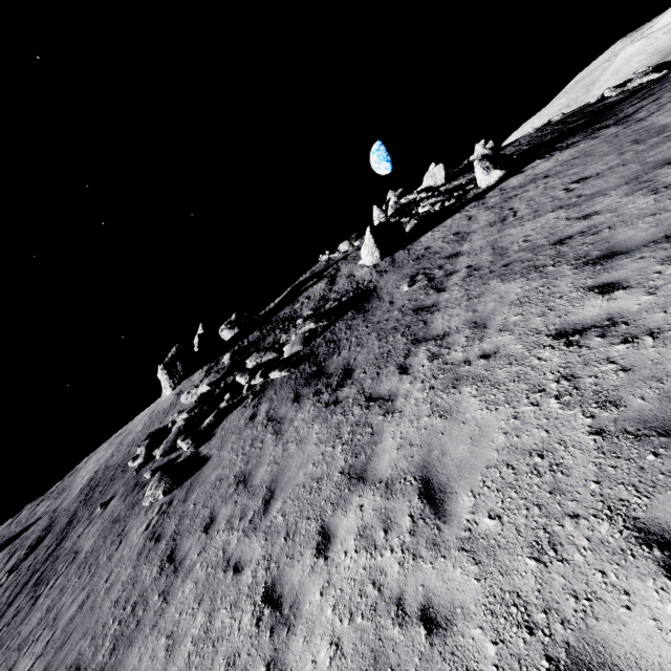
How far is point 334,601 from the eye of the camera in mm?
4086

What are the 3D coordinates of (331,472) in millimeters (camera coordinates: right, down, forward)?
(-70, 2628, 6445)

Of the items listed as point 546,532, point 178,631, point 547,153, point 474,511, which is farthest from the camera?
point 547,153

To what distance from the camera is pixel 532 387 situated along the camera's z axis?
15.1 ft

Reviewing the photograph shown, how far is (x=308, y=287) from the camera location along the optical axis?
23250mm

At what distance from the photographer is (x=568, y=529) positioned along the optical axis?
289 cm

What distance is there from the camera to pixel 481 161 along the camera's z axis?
2194 cm

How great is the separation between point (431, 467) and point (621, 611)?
252 centimetres

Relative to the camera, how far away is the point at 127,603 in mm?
7238

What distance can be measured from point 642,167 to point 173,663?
14143mm

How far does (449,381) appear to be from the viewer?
20.5 feet

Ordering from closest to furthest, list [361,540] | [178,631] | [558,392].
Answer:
[558,392]
[361,540]
[178,631]

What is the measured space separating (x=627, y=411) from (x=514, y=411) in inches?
49.4

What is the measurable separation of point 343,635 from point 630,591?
2786 mm

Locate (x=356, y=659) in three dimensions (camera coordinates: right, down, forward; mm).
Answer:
(213, 3211, 3320)

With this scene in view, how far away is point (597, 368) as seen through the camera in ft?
13.4

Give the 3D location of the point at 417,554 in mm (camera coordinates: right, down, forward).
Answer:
(925, 2457, 3771)

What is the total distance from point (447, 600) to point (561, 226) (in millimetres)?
9024

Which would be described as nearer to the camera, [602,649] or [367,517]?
[602,649]

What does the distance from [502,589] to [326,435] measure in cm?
514

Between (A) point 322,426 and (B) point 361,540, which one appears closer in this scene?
(B) point 361,540

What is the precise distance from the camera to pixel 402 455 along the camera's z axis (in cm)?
543

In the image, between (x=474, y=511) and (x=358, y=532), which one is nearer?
(x=474, y=511)
